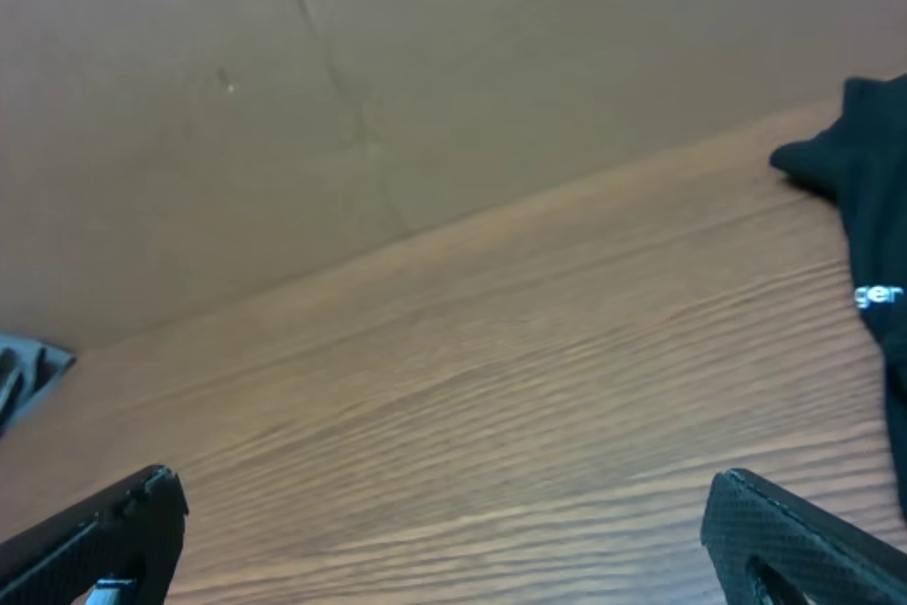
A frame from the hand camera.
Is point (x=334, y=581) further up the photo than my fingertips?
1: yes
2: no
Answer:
2
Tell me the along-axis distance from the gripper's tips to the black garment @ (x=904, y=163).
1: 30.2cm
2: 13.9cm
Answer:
1
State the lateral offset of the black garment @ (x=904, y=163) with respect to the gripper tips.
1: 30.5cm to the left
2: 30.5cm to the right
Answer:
2
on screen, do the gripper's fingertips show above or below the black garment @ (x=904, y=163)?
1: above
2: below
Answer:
2
